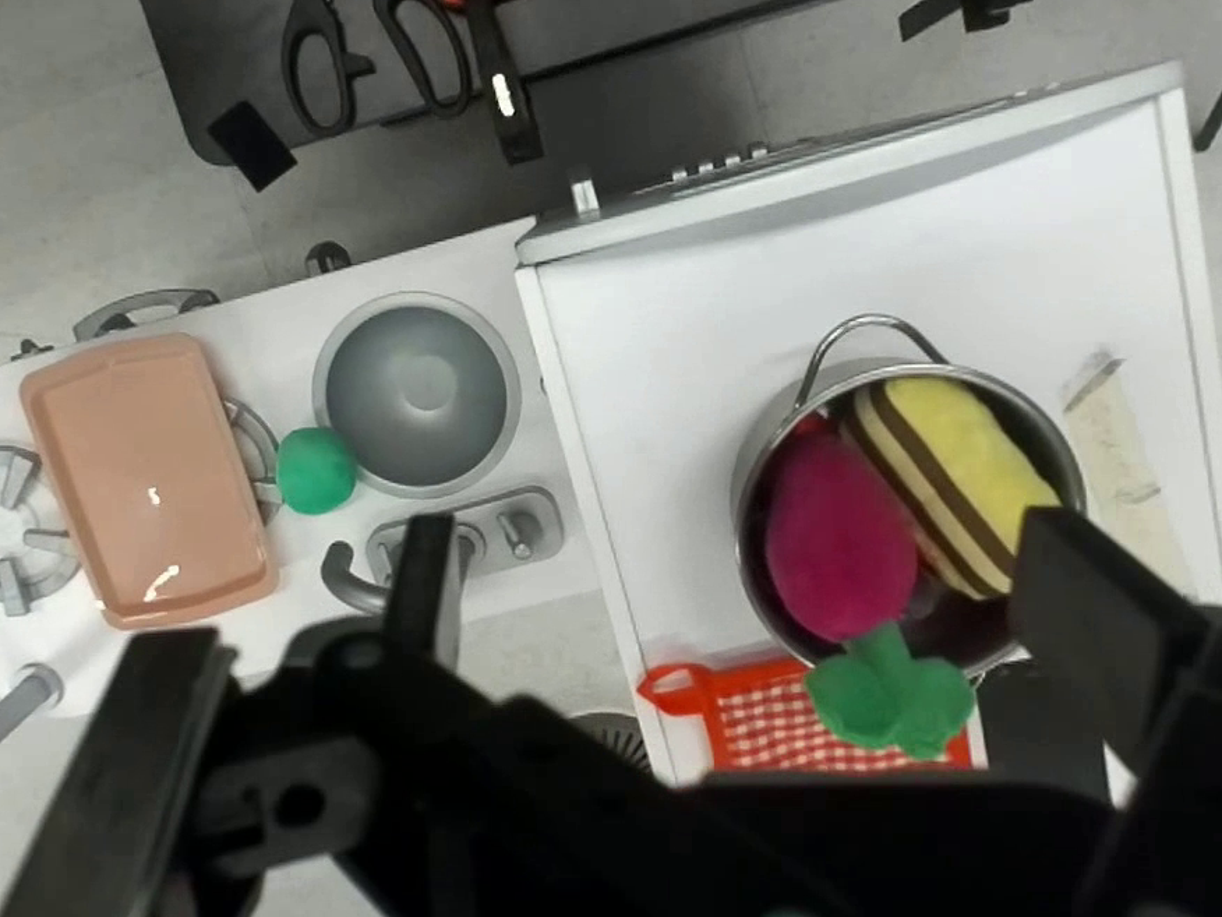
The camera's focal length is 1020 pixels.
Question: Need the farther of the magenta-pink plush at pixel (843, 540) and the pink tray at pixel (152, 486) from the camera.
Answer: The pink tray sits farther back.

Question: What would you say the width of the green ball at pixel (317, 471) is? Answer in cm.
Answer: Looks like 6.1 cm.

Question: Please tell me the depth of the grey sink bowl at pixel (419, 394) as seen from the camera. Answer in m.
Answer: I'd estimate 0.838 m.

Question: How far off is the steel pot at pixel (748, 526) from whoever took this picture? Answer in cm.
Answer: Estimated at 37.6 cm.

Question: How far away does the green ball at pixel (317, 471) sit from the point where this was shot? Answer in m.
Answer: Its depth is about 0.769 m.

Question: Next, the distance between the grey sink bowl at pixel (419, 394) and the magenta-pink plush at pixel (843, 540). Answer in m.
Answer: They're about 0.546 m apart.

